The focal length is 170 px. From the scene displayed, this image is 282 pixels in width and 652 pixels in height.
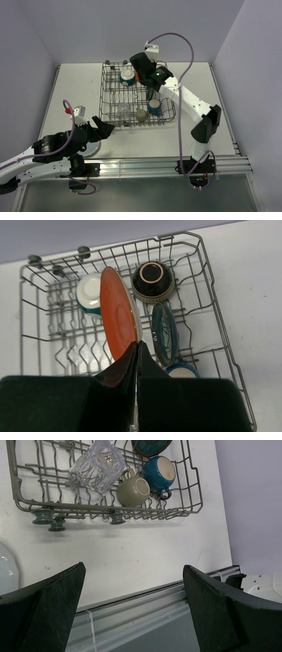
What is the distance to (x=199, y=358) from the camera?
0.416m

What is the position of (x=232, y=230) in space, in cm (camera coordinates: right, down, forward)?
(25.1, -27.0, 48.8)

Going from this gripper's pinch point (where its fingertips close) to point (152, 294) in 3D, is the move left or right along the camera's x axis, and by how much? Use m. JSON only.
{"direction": "right", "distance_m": 0.025}

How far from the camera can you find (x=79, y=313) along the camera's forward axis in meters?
0.467

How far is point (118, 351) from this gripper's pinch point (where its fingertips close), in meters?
0.066

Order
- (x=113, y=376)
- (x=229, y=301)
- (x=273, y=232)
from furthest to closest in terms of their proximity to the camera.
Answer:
(x=273, y=232)
(x=229, y=301)
(x=113, y=376)

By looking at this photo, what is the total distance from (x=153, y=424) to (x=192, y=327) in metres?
0.423

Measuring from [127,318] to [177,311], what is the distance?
295 millimetres

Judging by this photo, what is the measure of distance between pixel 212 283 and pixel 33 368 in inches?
19.07

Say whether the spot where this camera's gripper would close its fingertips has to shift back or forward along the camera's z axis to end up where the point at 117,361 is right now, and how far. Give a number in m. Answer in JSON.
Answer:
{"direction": "back", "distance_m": 0.049}

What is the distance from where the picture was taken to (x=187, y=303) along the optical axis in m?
0.451

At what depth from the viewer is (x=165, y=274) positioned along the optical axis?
1.334 ft

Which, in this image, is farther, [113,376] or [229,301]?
[229,301]

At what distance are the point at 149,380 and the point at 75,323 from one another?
46.6 centimetres

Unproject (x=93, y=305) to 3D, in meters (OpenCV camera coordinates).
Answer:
(-0.118, -0.046, 0.399)

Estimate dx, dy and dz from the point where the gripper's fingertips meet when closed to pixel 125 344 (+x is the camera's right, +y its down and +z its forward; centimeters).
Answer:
(-1.5, 0.3, 4.0)

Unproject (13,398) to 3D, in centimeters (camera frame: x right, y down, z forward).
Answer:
(-2.4, 1.4, 3.2)

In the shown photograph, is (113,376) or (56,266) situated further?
(56,266)

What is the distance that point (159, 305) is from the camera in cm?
36.5

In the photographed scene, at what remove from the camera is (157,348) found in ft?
1.343

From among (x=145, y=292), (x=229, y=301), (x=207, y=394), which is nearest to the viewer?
(x=207, y=394)

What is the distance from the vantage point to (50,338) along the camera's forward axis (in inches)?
18.03

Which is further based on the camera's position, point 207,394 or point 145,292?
point 145,292

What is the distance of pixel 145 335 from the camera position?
1.444ft

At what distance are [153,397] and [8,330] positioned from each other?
58.5 cm

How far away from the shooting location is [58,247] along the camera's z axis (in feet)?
1.621

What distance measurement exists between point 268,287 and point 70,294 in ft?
1.733
